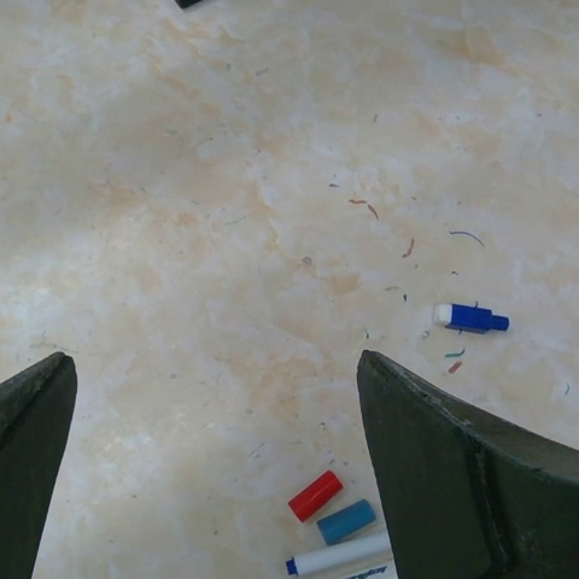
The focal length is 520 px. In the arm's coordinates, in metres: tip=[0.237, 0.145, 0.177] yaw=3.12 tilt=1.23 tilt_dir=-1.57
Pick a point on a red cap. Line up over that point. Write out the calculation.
Red cap: at (314, 497)
Spot straight below the gripper: (236, 428)
Offset right in the image ≈ 0.043 m
Offset up in the image ≈ -0.038 m
Image right, in the arm's axes = (cos(yaw), sin(yaw)) = (cos(3.12), sin(3.12)) = (-1.000, 0.022)
Image up, in the arm's axes = (-sin(yaw), cos(yaw)) = (-0.022, -1.000)
Move = offset right * image right + offset up * image up = 0.043 * (-1.000, 0.022) + (-0.038) * (-0.022, -1.000) = (-0.042, 0.039) m
Target = tip + move = (0.237, 0.145) + (-0.042, 0.039) = (0.195, 0.184) m
Length of the move = sqrt((-0.042)^2 + 0.039^2) = 0.057 m
Lined up to begin with (within 0.02 m)? 0.057 >= 0.02, so no
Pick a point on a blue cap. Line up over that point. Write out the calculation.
Blue cap: at (356, 515)
Spot straight below the gripper: (236, 428)
Offset right in the image ≈ 0.065 m
Offset up in the image ≈ -0.048 m
Image right, in the arm's axes = (cos(yaw), sin(yaw)) = (cos(3.12), sin(3.12)) = (-1.000, 0.022)
Image up, in the arm's axes = (-sin(yaw), cos(yaw)) = (-0.022, -1.000)
Move = offset right * image right + offset up * image up = 0.065 * (-1.000, 0.022) + (-0.048) * (-0.022, -1.000) = (-0.064, 0.049) m
Target = tip + move = (0.237, 0.145) + (-0.064, 0.049) = (0.173, 0.194) m
Length of the move = sqrt((-0.064)^2 + 0.049^2) = 0.081 m
Lined up to begin with (within 0.02 m)? 0.081 >= 0.02, so no
